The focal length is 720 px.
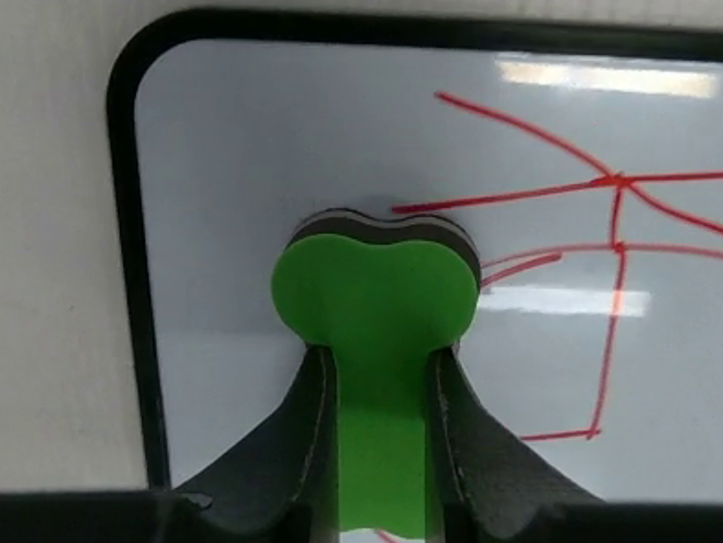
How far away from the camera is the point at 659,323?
0.162m

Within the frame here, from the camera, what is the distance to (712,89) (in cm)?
14.1

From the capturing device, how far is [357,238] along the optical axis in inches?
5.42

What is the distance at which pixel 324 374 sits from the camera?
0.415 ft

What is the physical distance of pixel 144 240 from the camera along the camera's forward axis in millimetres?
157

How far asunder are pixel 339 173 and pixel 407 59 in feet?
0.088

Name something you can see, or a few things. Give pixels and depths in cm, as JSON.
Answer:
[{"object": "green eraser", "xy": [370, 297], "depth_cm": 13.8}]

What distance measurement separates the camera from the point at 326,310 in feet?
0.458

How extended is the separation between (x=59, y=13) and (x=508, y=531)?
135 mm

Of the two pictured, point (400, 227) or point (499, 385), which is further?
point (499, 385)

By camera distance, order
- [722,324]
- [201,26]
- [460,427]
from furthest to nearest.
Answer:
[722,324], [201,26], [460,427]

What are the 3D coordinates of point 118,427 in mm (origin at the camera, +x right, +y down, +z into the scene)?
(-59, 38, 178)

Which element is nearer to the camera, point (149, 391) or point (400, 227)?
point (400, 227)

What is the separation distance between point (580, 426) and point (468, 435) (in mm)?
89

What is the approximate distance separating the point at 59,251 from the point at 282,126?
0.057m

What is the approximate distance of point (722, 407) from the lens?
0.171 metres

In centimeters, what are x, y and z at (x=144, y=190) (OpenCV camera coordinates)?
(-4.5, -1.7, 15.3)

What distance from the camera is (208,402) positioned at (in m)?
0.174
